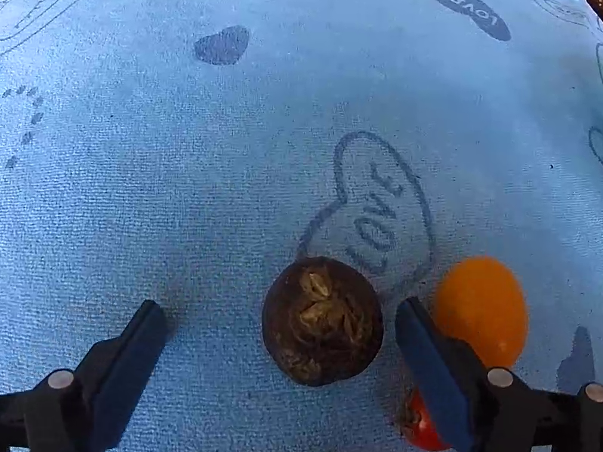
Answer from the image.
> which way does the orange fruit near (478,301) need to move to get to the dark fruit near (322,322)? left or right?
left
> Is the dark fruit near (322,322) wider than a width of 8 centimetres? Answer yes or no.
no
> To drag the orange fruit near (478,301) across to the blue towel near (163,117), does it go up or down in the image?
up
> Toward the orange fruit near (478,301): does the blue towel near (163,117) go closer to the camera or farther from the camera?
closer
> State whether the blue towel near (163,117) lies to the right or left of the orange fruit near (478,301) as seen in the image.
left
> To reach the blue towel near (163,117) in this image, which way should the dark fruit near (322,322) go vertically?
up
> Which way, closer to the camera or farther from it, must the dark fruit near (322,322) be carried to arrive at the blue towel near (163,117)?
farther
